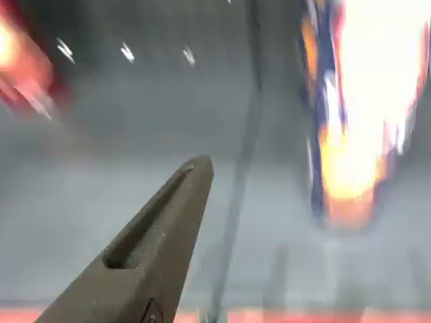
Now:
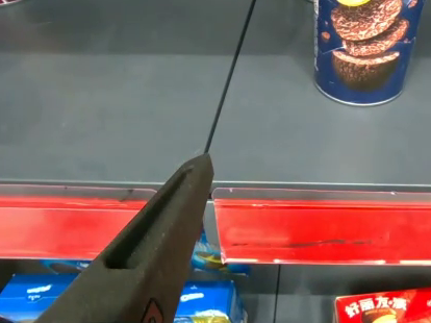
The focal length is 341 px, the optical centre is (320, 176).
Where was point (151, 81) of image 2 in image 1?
hidden
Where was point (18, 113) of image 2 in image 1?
[68, 227]
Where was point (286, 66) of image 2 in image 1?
[289, 184]
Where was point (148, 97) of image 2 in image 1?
hidden
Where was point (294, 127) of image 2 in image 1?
[295, 251]
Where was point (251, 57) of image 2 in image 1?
[259, 174]
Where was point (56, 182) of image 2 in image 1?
hidden
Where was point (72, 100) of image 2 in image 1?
[112, 215]
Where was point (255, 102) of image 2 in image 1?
[263, 223]
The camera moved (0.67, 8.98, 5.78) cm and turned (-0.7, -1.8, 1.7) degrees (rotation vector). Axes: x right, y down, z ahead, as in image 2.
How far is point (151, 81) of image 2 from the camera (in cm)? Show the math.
In image 1: hidden, so can't triangulate
Depth by eye ~ 25.2 cm
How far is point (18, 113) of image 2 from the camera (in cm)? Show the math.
In image 1: (68, 227)
Lens distortion: small
With the camera's turn undone = (68, 227) rotated by (0.7, 1.8, -1.7) degrees = (86, 229)
Shift in y = 229 - 113 = 116 px
Pixels from centre = 229 - 176 = 53 px
Depth = (focal length * move down - pixels from centre * move ahead) / shift = (341 * 8.98 - 53 * 5.78) / 116 = (3062.18 - 306.34) / 116 = 2755.84 / 116 = 23.8 cm
